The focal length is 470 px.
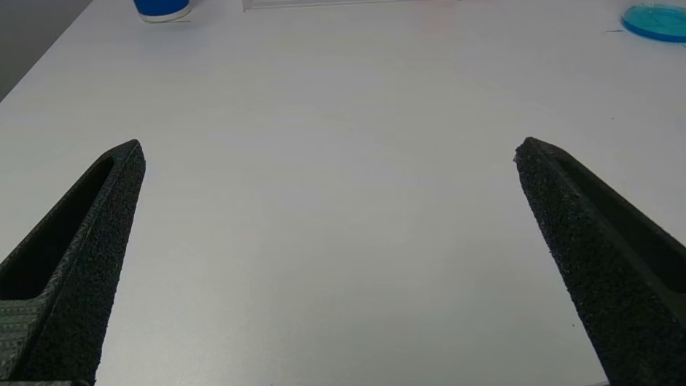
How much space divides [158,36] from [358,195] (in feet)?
1.031

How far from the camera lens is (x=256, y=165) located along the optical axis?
31.7 centimetres

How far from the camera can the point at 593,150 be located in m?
0.322

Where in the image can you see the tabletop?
(302, 163)

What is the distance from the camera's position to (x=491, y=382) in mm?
213

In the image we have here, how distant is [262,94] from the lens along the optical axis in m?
0.381

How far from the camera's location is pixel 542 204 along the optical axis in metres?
0.114

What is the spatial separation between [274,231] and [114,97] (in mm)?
217

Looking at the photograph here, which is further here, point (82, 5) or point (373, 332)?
point (82, 5)

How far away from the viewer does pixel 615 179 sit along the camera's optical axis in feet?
0.994

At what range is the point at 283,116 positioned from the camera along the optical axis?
358mm

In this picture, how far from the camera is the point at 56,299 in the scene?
0.070 m

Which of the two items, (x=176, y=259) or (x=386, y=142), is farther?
(x=386, y=142)

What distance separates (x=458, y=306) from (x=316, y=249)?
0.079 meters

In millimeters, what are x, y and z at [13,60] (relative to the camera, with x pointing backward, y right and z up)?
(-785, -599, 239)

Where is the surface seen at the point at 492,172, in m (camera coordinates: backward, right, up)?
(-0.309, 0.094, 0.013)

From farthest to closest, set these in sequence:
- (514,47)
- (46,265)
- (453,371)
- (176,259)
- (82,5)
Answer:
(82,5) → (514,47) → (176,259) → (453,371) → (46,265)

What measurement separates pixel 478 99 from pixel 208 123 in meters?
0.209
